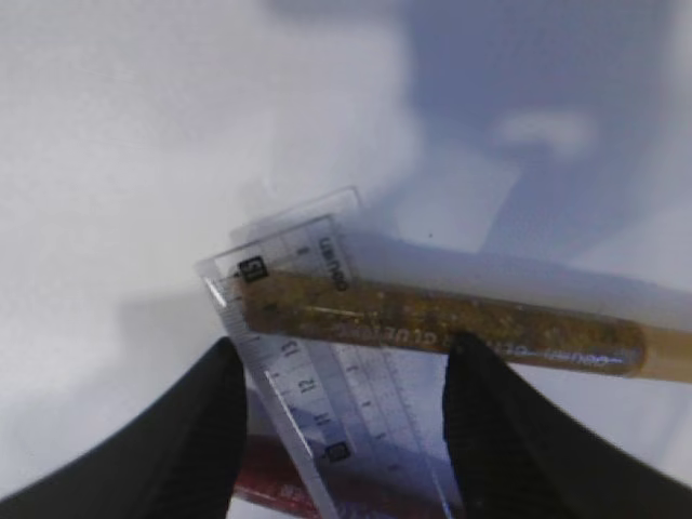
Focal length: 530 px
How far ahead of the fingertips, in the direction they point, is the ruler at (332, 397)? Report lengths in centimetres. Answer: approximately 0.5 centimetres
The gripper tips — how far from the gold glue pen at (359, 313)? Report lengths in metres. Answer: approximately 0.009 metres
